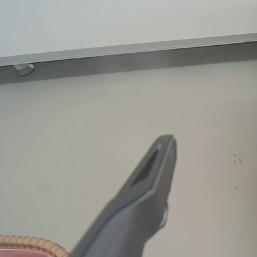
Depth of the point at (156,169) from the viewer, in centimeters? About 9.3 centimeters.
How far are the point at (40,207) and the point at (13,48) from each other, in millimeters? About 322 millimeters.
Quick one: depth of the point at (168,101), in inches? About 24.0 inches.
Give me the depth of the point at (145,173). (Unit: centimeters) About 9.5 centimeters.
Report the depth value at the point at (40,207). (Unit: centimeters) About 53.7 centimeters.
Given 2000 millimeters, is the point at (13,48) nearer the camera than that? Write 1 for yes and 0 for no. 1
